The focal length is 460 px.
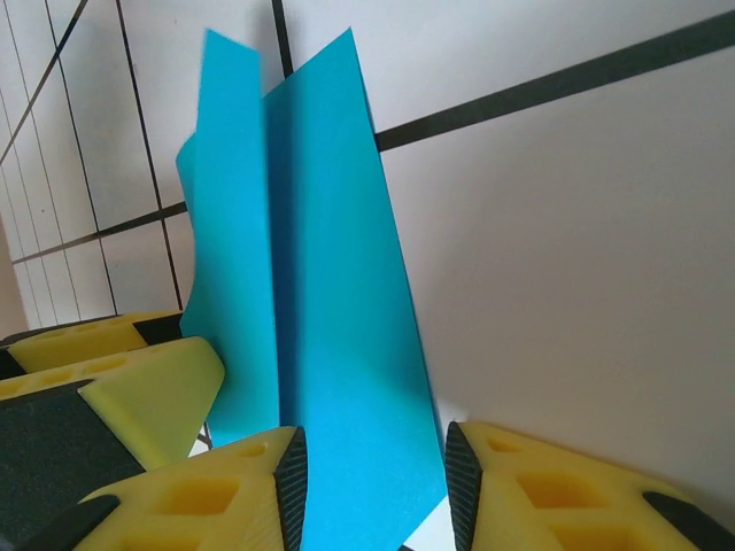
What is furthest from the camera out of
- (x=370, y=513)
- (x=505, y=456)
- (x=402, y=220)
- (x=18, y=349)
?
(x=18, y=349)

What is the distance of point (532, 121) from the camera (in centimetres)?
7.1

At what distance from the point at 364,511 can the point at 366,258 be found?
0.232 ft

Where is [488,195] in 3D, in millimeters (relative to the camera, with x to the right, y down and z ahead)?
(21, -15, 80)

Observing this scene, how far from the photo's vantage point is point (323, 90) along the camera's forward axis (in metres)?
0.103

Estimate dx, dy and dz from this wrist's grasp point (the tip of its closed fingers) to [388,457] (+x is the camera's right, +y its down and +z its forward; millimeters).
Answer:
(3, 9, 18)

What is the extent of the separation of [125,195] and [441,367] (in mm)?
184

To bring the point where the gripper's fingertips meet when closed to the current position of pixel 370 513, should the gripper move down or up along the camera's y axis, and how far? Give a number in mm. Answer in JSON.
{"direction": "down", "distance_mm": 28}

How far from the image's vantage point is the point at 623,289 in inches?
2.63

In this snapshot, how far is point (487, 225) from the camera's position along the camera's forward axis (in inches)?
3.18

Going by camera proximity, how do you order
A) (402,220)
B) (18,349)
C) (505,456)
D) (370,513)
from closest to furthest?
(505,456) → (402,220) → (370,513) → (18,349)

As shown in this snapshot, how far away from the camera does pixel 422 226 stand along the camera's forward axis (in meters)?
0.091

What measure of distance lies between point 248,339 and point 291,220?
0.037 meters

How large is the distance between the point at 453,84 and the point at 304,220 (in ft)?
0.168

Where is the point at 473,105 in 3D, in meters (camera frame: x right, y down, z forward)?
(0.018, -0.030, 0.078)

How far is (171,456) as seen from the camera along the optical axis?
0.384 feet

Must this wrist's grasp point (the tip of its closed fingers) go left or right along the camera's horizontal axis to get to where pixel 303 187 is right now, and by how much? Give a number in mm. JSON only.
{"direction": "left", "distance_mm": 18}

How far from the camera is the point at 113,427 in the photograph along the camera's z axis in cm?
10.8

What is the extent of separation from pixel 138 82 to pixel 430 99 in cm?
14.4

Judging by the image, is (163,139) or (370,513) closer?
(370,513)

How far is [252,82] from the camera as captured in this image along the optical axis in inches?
4.06

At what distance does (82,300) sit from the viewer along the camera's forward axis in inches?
12.63

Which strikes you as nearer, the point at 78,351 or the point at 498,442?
the point at 498,442

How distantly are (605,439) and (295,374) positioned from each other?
85 mm

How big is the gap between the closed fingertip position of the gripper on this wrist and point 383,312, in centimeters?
2.9

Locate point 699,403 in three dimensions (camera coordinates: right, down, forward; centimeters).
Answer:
(4.6, 1.7, 6.3)

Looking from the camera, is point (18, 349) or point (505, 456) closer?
point (505, 456)
